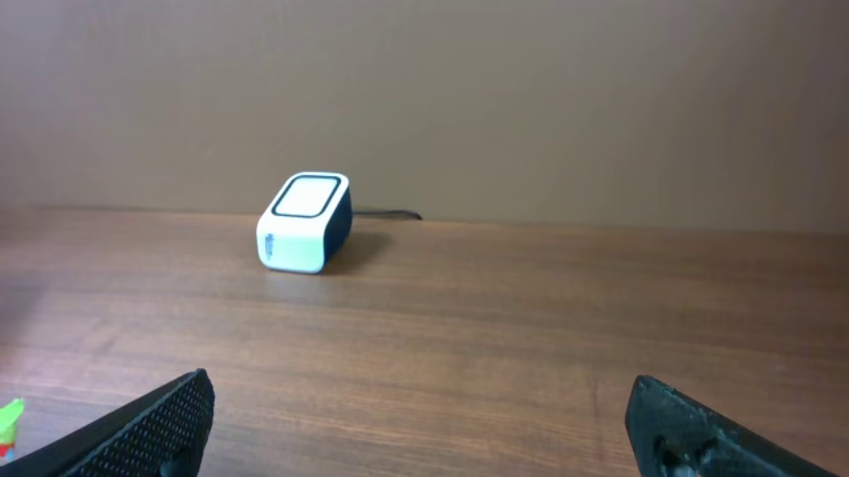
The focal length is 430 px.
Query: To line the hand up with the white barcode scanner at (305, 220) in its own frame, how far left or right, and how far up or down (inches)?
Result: 5.4 in left, 4.7 in down.
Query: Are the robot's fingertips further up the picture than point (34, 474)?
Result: Yes.
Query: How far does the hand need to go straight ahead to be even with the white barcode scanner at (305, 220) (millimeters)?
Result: 391 mm.
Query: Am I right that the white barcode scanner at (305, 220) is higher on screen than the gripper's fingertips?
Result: Yes.
